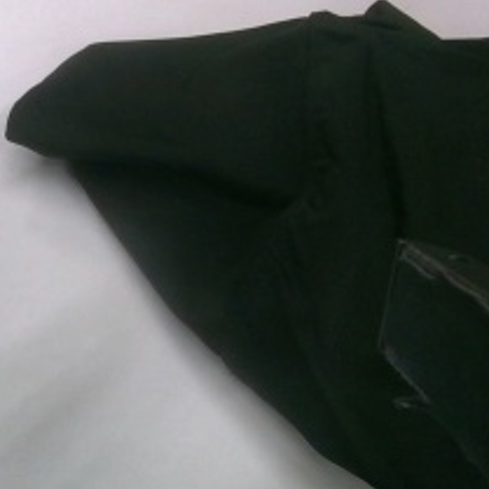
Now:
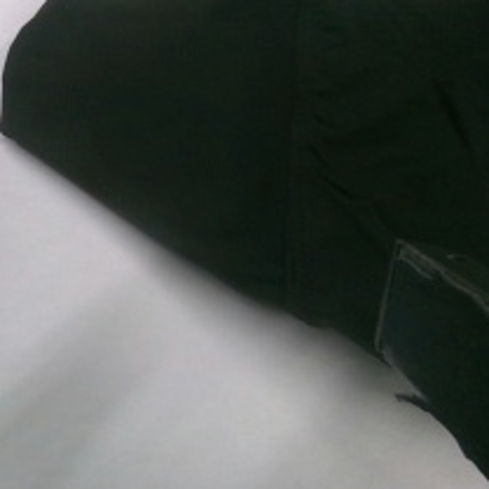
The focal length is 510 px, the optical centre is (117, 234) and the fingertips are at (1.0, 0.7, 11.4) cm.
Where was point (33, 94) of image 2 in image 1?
[47, 125]
